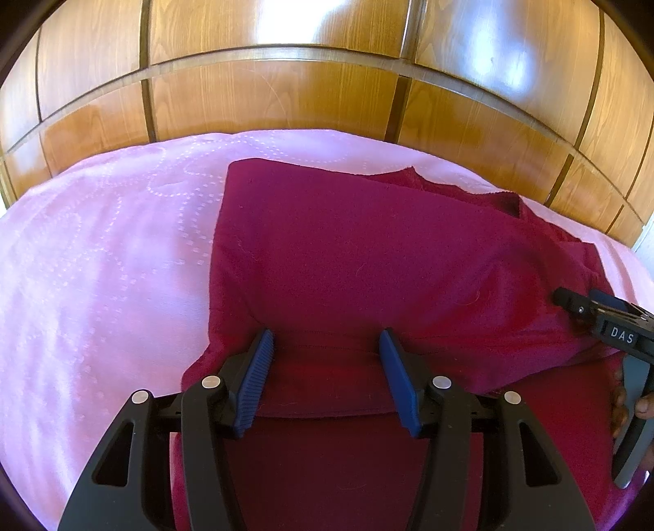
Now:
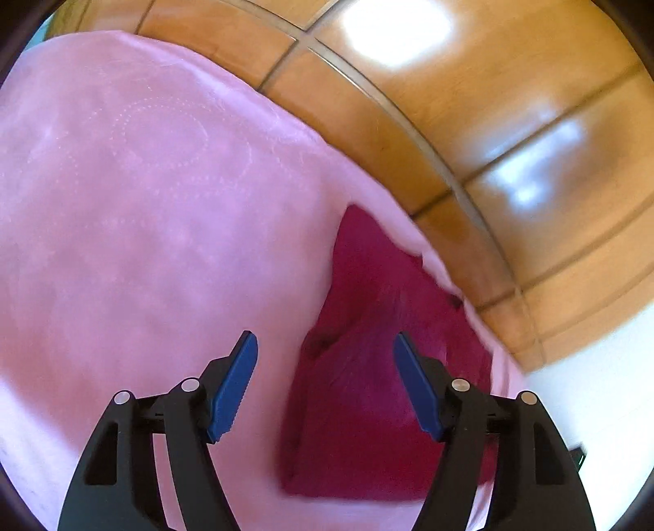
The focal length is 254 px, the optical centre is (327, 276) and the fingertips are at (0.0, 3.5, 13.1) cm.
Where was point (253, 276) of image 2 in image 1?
[110, 339]
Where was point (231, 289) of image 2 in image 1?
[88, 366]
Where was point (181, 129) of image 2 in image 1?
[61, 232]
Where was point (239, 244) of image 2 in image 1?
[95, 310]
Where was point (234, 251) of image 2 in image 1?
[90, 321]
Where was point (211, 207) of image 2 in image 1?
[75, 286]
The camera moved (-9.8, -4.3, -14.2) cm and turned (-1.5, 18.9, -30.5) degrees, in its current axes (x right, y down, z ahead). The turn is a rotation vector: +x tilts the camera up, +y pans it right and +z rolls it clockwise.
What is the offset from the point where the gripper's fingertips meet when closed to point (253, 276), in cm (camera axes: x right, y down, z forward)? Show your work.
Same point in image 1: (110, 339)
Lens distortion: too large to triangulate
Estimated depth ≈ 19.7 cm
Right of the camera ≈ -5.9 cm
Down from the camera ≈ 0.0 cm
From the fingertips = (right, down, depth) − fingertips = (-5.9, 0.0, 19.7) − (0.0, 3.5, 13.1) = (-5.9, -3.5, 6.6) cm
If I closed now, would that point be between the fingertips? no
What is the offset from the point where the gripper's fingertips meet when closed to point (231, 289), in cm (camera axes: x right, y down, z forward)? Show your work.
Same point in image 1: (88, 366)
Lens distortion: too large to triangulate
Estimated depth ≈ 17.9 cm
Right of the camera ≈ -7.1 cm
Down from the camera ≈ 1.0 cm
From the fingertips = (right, down, depth) − fingertips = (-7.1, 1.0, 17.9) − (0.0, 3.5, 13.1) = (-7.1, -2.5, 4.8) cm
If I closed now, would that point be between the fingertips? no
